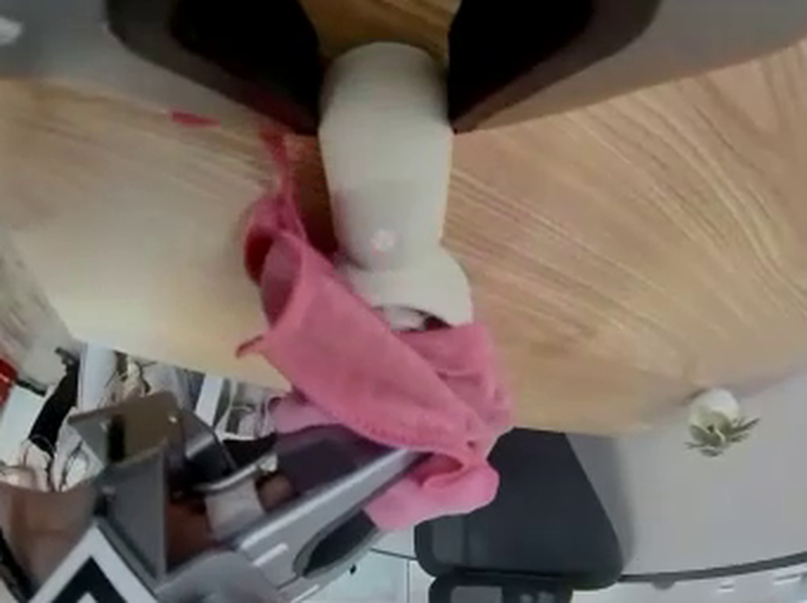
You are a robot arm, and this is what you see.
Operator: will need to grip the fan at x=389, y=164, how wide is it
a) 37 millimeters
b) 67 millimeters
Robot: a) 37 millimeters
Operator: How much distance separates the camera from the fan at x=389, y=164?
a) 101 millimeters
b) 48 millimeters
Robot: a) 101 millimeters
